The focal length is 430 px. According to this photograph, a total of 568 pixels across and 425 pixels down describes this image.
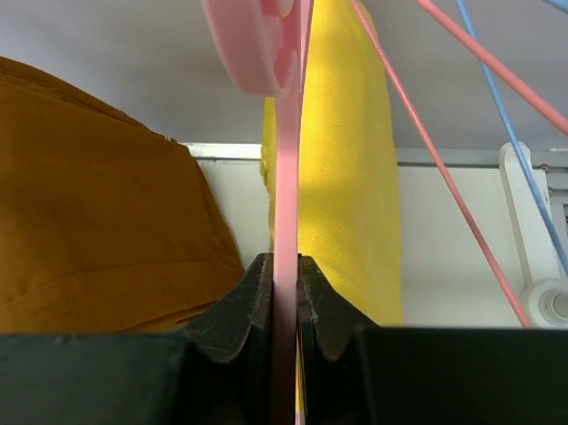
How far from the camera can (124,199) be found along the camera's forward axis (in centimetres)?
32.8

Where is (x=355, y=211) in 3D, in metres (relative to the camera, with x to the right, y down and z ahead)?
(0.040, 0.000, 0.239)

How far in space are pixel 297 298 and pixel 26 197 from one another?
0.703 feet

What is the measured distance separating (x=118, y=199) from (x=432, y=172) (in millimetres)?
363

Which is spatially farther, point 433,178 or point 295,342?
point 433,178

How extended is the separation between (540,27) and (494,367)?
1.311ft

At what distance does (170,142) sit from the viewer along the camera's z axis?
44.3 centimetres

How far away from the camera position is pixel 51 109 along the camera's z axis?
30.6 centimetres

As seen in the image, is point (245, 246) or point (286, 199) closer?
point (286, 199)

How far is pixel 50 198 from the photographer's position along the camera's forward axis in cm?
26.6

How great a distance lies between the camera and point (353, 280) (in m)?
0.224

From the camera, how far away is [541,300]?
1.417 ft

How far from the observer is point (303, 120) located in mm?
238

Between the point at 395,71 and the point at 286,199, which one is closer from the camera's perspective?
the point at 286,199

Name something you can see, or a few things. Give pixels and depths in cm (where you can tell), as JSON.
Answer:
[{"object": "light blue hanger", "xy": [515, 142]}, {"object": "rust-brown cloth", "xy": [82, 194], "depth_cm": 28.9}, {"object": "pink hanger", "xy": [286, 161]}, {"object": "trousers", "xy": [348, 161], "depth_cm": 24.5}]

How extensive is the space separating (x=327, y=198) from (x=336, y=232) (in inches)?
0.73

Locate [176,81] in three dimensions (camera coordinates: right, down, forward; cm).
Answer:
(-11.2, -13.6, 44.1)

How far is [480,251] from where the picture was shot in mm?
483
